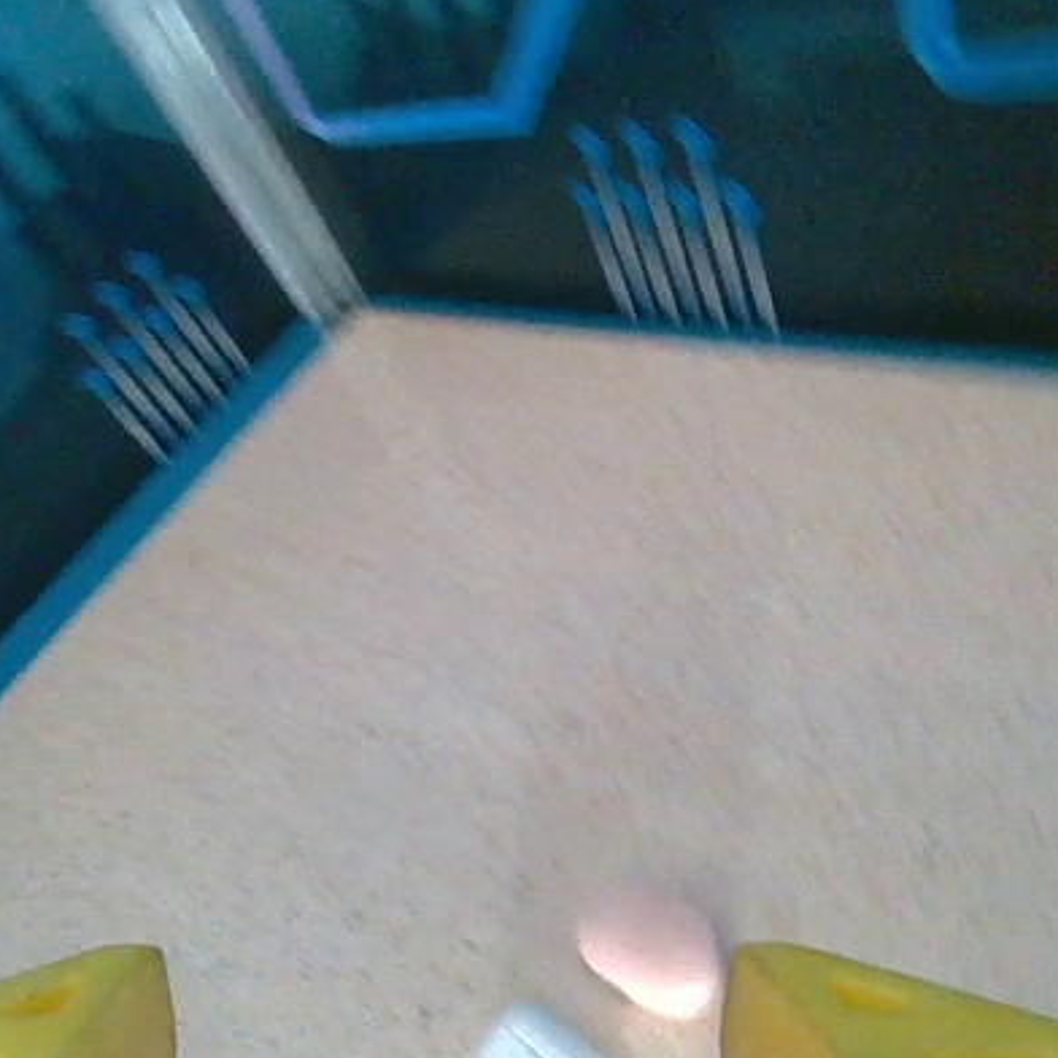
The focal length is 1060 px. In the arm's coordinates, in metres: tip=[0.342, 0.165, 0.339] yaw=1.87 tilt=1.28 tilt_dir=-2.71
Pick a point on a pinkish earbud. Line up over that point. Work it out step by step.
Pinkish earbud: pixel (651, 956)
Going straight down, the gripper lands: below the picture
Gap right in the picture: about -0.046 m
Gap up in the picture: about 0.152 m
Picture right, in the arm's axes = (cos(yaw), sin(yaw)) = (cos(1.87), sin(1.87)) = (-0.295, 0.956)
Picture up, in the arm's axes = (-sin(yaw), cos(yaw)) = (-0.956, -0.295)
Move = gap right * picture right + gap up * picture up = -0.046 * (-0.295, 0.956) + 0.152 * (-0.956, -0.295) = (-0.132, -0.089) m
Goal = tip + move = (0.342, 0.165) + (-0.132, -0.089) = (0.210, 0.076) m
Length of the move = sqrt((-0.132)^2 + (-0.089)^2) = 0.159 m
Lined up already (within 0.02 m)? 0.159 >= 0.02, so no
